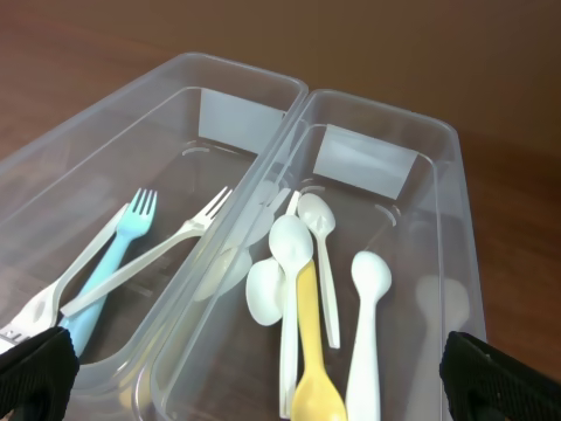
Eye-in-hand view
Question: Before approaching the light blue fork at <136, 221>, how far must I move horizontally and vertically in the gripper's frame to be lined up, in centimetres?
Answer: left 10.2 centimeters, down 6.8 centimeters

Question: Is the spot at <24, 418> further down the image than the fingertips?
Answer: yes

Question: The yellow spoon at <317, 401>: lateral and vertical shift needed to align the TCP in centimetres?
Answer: right 3.4 centimeters, down 12.2 centimeters

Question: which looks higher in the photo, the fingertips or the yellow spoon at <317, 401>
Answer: the fingertips

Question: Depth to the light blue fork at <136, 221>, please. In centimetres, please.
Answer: 31.2 centimeters

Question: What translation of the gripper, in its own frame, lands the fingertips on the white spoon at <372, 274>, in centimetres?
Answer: right 8.9 centimeters, down 10.1 centimeters, forward 18.2 centimeters

